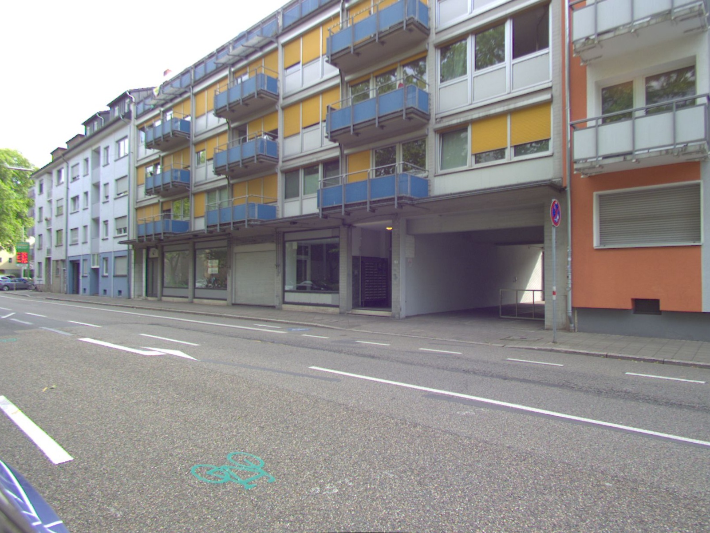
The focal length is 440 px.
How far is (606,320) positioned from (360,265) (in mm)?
8978

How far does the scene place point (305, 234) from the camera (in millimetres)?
18605

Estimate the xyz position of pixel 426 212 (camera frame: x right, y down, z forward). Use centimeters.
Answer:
(234, -169, 1432)

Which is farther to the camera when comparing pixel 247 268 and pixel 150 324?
pixel 247 268

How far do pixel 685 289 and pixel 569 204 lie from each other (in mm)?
3200

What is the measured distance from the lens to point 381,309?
1655cm

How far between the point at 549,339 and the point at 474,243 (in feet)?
30.3

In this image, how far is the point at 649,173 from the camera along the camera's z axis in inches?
392

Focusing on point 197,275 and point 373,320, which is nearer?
point 373,320

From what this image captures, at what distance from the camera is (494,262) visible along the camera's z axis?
2047 cm

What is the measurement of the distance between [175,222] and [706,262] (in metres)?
23.3

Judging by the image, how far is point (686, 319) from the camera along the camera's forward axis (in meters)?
9.57

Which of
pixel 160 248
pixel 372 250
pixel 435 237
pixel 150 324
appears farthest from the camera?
pixel 160 248

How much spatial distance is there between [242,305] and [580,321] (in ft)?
50.3

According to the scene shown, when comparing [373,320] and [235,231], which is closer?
[373,320]

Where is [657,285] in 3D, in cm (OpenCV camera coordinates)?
(686, 43, 982)

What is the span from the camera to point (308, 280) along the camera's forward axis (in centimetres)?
2615

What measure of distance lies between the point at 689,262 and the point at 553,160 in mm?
3998

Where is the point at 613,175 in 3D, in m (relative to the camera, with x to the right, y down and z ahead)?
(6.22, -2.13, 10.48)

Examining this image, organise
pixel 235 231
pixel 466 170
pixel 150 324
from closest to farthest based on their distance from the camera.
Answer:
pixel 466 170, pixel 150 324, pixel 235 231

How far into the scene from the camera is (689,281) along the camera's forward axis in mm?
9428

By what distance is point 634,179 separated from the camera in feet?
33.3

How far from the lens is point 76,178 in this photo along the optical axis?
133 feet
